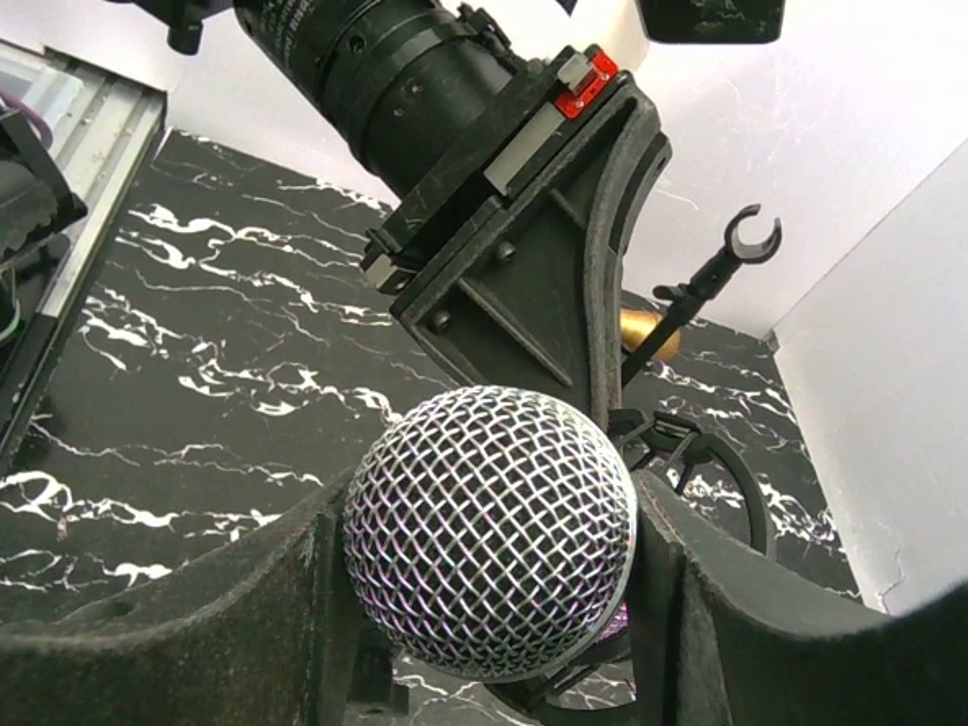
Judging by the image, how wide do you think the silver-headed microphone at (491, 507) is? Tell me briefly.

Side to side, the width of the silver-headed microphone at (491, 507) is about 1.9 in.

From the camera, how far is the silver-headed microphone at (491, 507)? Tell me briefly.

The distance from the camera to the silver-headed microphone at (491, 507) is 4.2 in.

